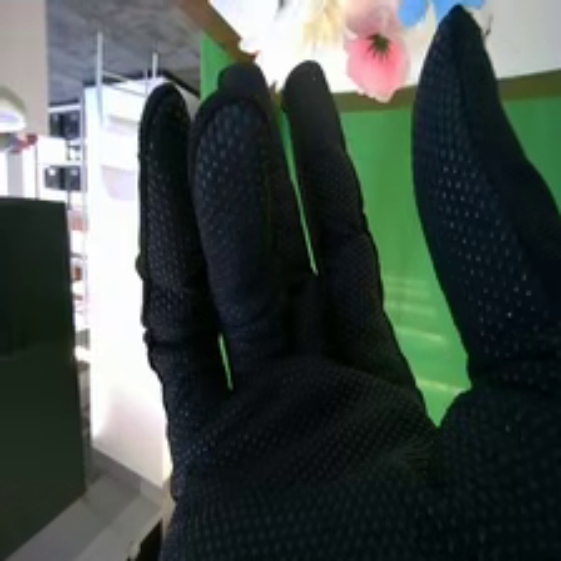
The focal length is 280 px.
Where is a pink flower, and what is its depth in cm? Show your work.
Position in the image: (379, 56)
Edges: (346, 51), (406, 51)
Size in the image = 406 - 346 = 60 px
Real size ≈ 4.6 cm
Depth = focal length · real size / size in the image = 280 · 4.6 / 60 = 21.5 cm
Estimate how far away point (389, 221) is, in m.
0.69
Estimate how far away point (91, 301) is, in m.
3.21
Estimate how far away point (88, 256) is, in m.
3.19
